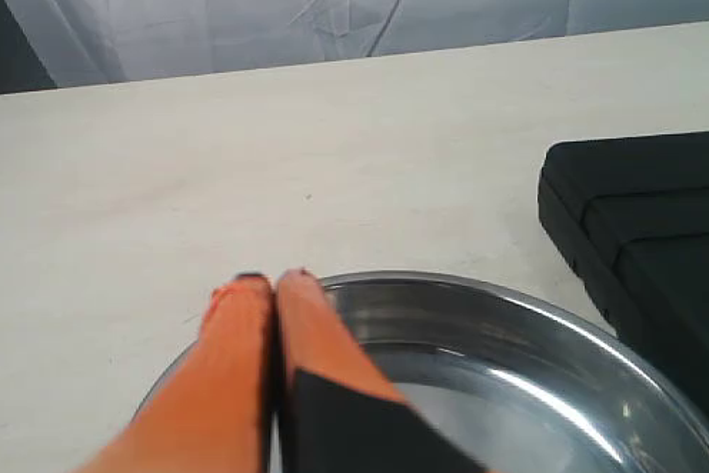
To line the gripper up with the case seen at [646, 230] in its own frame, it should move 152 mm right and 63 mm down.
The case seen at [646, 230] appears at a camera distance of 287 mm.
